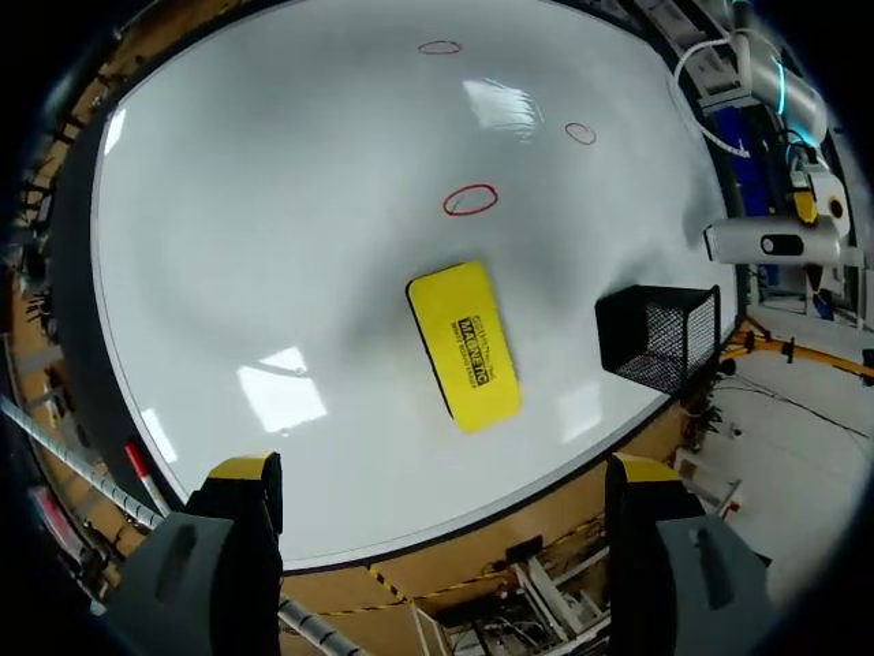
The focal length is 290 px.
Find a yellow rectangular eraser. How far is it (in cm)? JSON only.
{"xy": [454, 304], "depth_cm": 17.4}
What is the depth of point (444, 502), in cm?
22.6
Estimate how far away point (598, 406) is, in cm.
25.3
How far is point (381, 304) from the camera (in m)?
0.188
